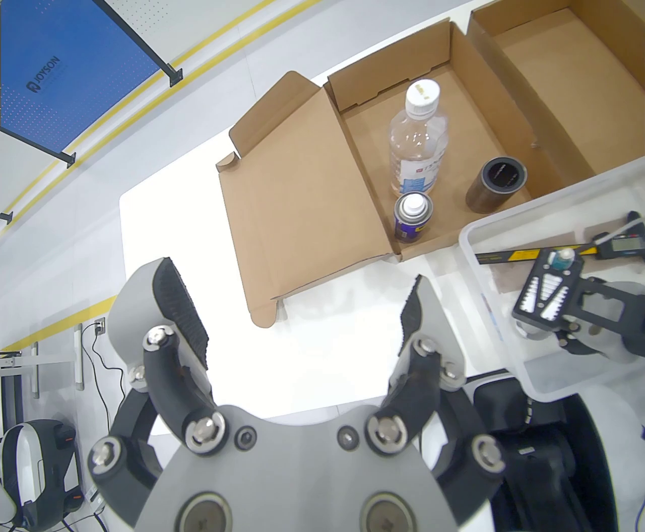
Query: how far away is pixel column 209, row 79 from the camera in this shot
Result: 1775 millimeters.
Query: What distance is the black cylinder at column 498, row 184 from the camera at?
Result: 304 millimeters.
Query: Find the distance between pixel column 199, row 137 and the camera.
Result: 1686 millimeters.
Query: So how far away from us is the small spray can at column 414, row 217 in this picture?
Result: 284 millimeters.
